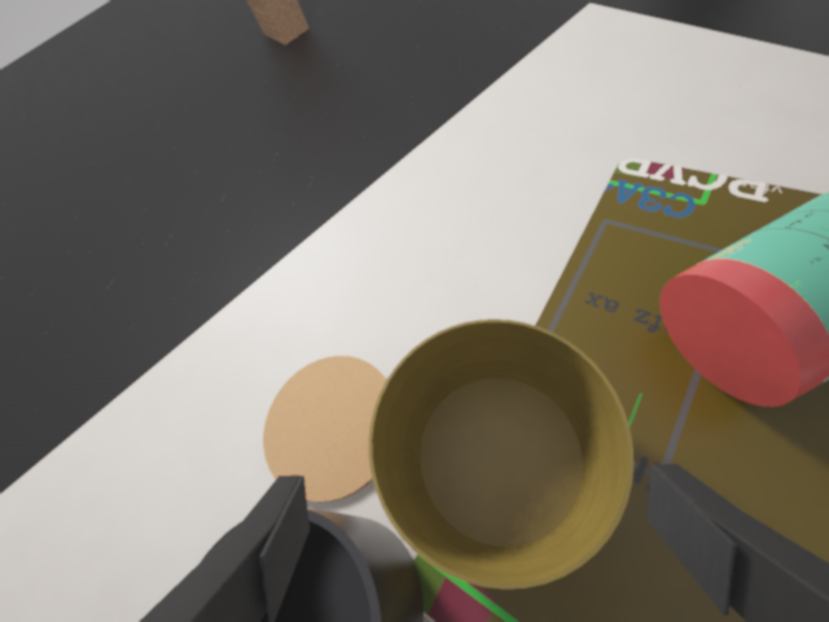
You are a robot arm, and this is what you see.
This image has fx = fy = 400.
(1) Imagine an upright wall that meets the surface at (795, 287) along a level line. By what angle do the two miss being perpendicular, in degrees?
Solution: about 3 deg
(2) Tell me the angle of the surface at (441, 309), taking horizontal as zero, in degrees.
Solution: about 0 deg
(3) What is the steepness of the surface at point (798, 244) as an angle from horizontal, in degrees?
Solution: about 22 deg
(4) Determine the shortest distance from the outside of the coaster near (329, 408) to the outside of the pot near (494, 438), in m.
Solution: about 0.014 m
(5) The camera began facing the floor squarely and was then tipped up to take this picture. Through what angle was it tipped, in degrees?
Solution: about 32 deg
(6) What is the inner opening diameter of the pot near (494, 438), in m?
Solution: about 0.103 m
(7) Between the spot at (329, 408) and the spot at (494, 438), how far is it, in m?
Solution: about 0.102 m
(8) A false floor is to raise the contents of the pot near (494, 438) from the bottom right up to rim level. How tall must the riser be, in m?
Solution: about 0.055 m
